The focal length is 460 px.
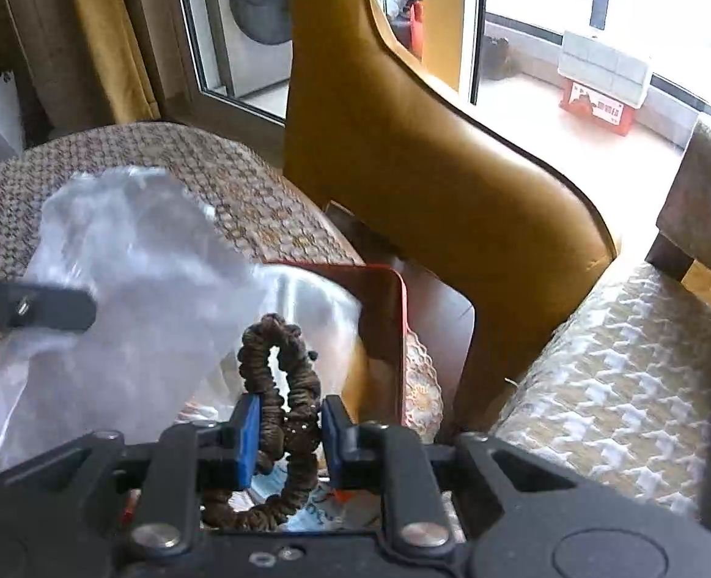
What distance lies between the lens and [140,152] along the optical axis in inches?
20.39

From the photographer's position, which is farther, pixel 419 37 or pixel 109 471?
pixel 419 37

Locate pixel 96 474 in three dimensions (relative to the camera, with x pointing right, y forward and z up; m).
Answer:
(-0.047, 0.069, -0.035)

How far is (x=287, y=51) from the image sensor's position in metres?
1.744

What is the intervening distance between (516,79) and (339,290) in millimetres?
2142

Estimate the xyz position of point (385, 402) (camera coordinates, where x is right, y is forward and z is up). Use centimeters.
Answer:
(1.8, 24.9, -6.3)

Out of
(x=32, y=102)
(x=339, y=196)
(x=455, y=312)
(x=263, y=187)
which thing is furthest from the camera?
(x=32, y=102)

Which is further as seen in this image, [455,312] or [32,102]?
[32,102]

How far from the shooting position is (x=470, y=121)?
0.615 m

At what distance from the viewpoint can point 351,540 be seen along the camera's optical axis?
6.0 centimetres

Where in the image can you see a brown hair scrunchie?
(284, 408)

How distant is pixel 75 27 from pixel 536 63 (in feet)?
6.596

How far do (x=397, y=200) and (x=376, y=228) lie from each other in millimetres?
85

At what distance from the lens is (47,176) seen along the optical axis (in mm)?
498

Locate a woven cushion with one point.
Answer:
(620, 371)

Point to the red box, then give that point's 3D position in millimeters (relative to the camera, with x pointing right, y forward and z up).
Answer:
[391, 328], at (23, 283, -25)

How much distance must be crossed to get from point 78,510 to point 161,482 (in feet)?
0.056

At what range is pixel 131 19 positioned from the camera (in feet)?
4.173

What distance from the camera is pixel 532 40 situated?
1.853 m

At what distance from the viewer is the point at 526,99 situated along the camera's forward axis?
1.847 meters
